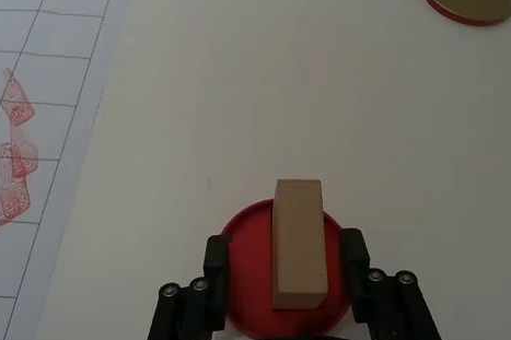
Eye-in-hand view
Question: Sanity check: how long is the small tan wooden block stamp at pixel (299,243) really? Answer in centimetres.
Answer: ~5.0 centimeters

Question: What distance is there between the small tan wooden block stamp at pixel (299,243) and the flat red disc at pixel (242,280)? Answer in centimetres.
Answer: ~3.4 centimeters

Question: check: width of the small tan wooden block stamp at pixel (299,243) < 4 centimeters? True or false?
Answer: true

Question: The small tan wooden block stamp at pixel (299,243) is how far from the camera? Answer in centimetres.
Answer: ~16.4 centimeters

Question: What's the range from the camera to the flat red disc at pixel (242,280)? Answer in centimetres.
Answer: ~17.9 centimeters

